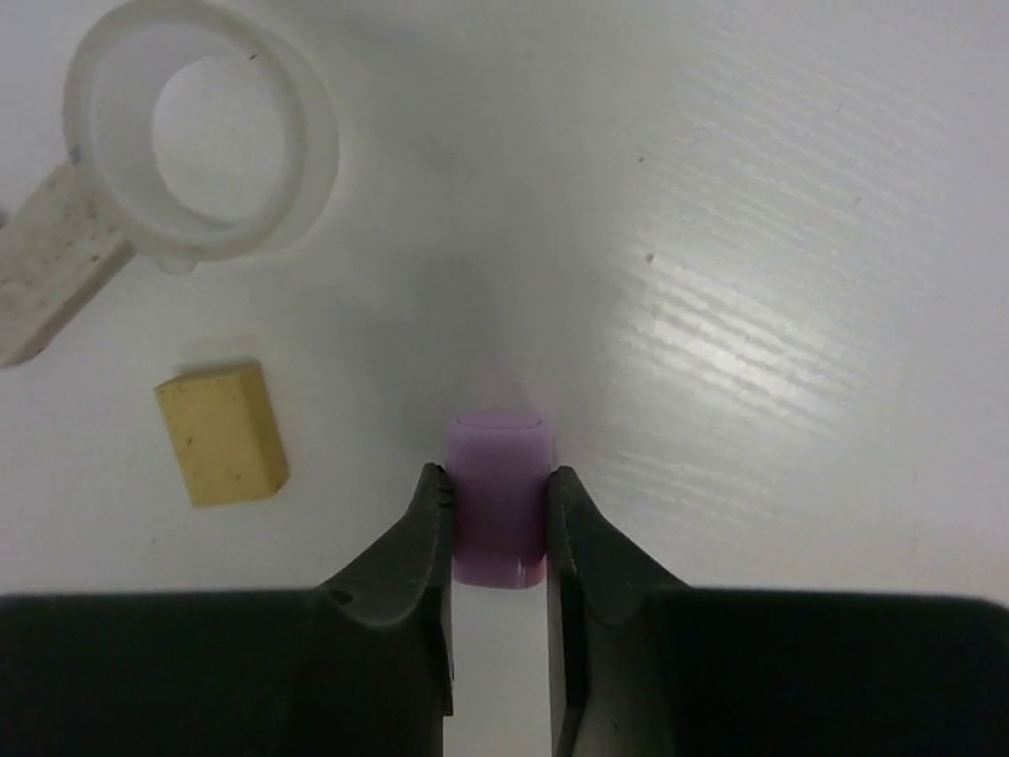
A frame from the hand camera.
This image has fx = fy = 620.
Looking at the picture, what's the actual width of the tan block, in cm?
2.4
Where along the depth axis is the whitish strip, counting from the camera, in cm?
13.8
